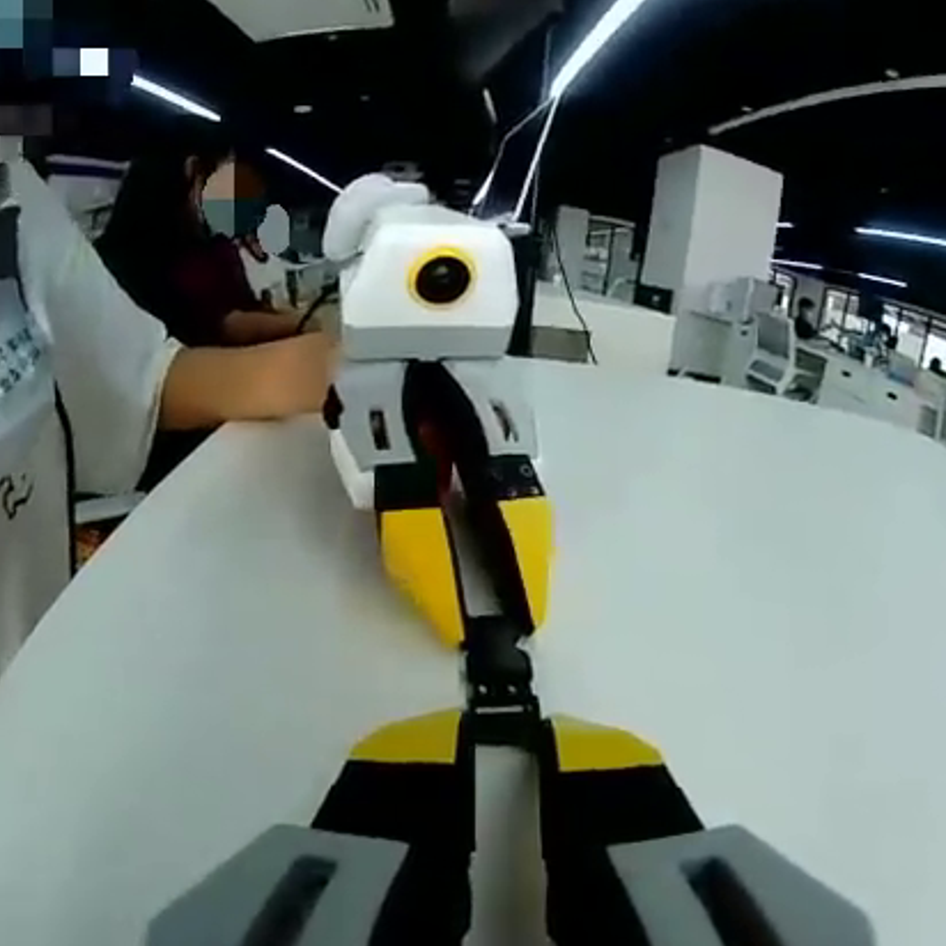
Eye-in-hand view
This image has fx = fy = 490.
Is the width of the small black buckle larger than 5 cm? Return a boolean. False
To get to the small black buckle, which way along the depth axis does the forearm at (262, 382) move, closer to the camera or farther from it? closer
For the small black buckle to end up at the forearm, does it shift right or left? left
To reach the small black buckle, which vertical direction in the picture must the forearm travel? down
